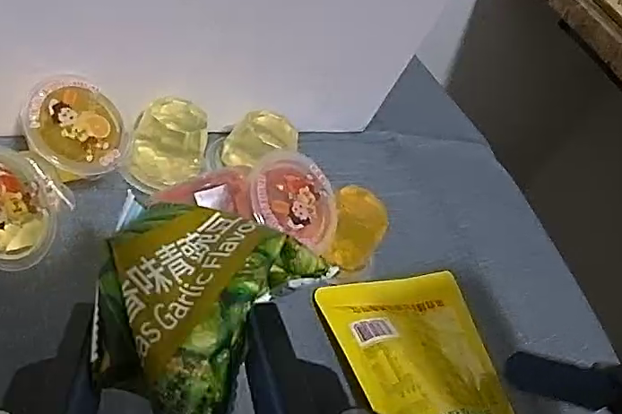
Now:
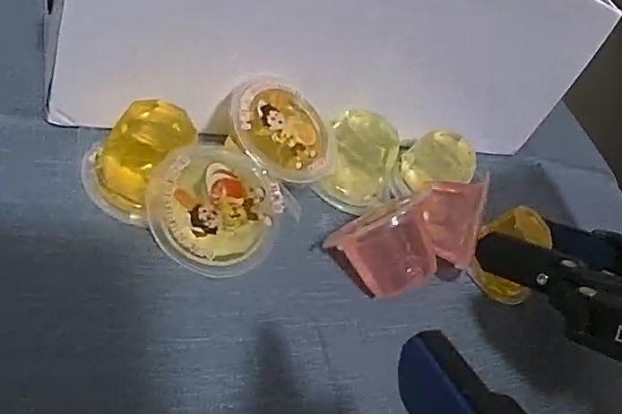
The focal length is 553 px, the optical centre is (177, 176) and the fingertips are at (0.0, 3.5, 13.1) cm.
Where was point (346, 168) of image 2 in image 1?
[159, 156]
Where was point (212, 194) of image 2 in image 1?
out of view
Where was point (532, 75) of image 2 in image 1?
[360, 49]
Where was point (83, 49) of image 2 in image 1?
out of view
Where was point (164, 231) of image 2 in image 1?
out of view
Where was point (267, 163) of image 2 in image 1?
[55, 158]
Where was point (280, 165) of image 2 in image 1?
[71, 159]
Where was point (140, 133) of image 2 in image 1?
out of view
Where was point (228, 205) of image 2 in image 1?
[10, 200]
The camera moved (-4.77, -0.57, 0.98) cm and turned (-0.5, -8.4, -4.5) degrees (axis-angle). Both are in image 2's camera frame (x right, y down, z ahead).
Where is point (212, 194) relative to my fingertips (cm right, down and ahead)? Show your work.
Same point in image 1: out of view, so can't triangulate
Depth ≈ 17.8 cm
Right of the camera = (x − centre x) × depth ÷ focal length = (212 − 177) × 17.8 ÷ 553 = 1.1 cm
Down from the camera = (y − centre y) × depth ÷ focal length = (194 − 176) × 17.8 ÷ 553 = 0.6 cm
From the fingertips = (right, down, depth) − fingertips = (1.1, 0.6, 17.8) − (0.0, 3.5, 13.1) = (1.1, -2.9, 4.7) cm
Is that point where the fingertips would close? no
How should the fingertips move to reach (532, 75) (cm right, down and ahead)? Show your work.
Same point in image 1: (360, 49)
Lens distortion: too large to triangulate
Depth ≈ 24.6 cm
Right of the camera ≈ 18.9 cm
Down from the camera ≈ -5.4 cm
From the fingertips = (right, down, depth) − fingertips = (18.9, -5.4, 24.6) − (0.0, 3.5, 13.1) = (18.9, -8.9, 11.5) cm
Is that point where the fingertips would close? no
